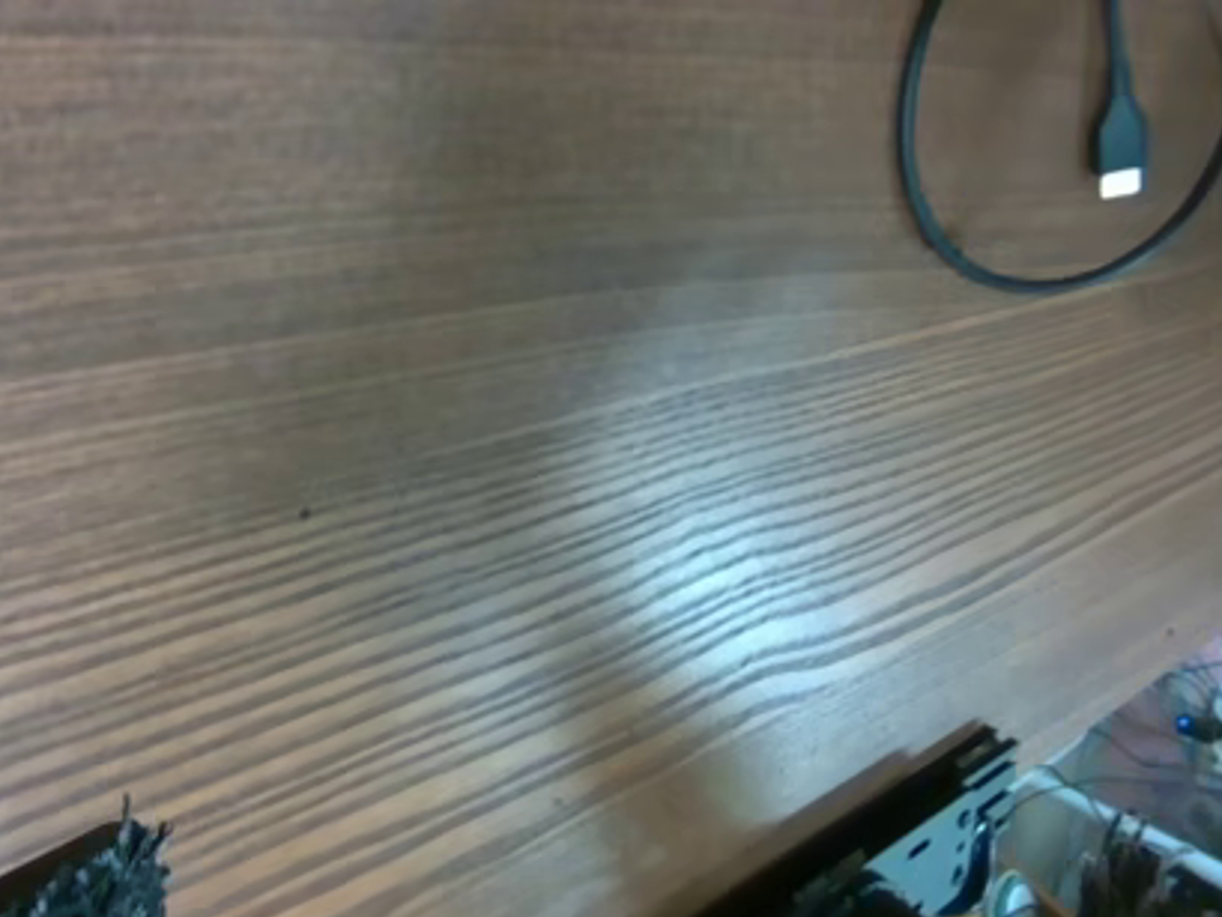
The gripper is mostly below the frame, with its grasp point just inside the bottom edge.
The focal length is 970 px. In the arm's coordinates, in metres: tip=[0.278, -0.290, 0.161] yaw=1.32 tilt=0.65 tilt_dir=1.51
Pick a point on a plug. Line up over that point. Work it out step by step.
Plug: at (1121, 120)
Going straight down, the gripper lands at: (185, 475)
Offset right in the picture ≈ 0.378 m
Offset up in the picture ≈ 0.097 m
Picture right, in the arm's axes = (cos(yaw), sin(yaw)) = (cos(1.32), sin(1.32)) = (0.248, 0.969)
Picture up, in the arm's axes = (-sin(yaw), cos(yaw)) = (-0.969, 0.248)
Move = offset right · picture right + offset up · picture up = 0.378 · (0.248, 0.969) + 0.097 · (-0.969, 0.248) = (0.000, 0.390) m
New position = tip + move = (0.278, -0.290) + (0.000, 0.390) = (0.278, 0.100) m
Length of the move = √(0.000² + 0.390²) = 0.390 m
Lined up to begin with (within 0.02 m)? 0.390 ≥ 0.02, so no
